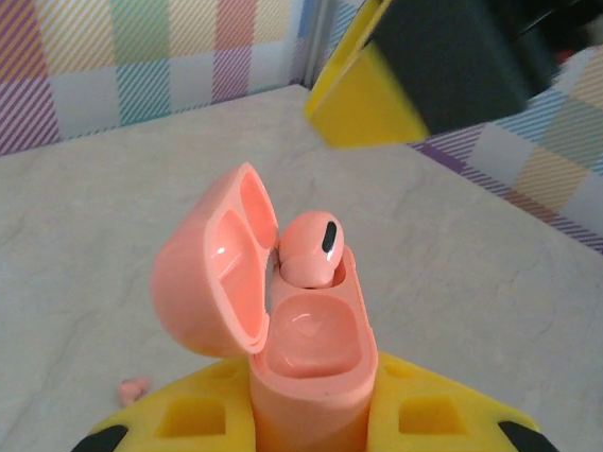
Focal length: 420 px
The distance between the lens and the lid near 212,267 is 5.7 cm.
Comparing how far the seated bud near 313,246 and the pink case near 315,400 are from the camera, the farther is the seated bud.
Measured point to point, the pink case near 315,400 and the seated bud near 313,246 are 3.8 cm apart.
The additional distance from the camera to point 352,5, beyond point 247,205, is 69.2 cm.
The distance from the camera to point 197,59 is 67.0 cm.
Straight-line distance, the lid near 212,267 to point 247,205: 3.9 cm.
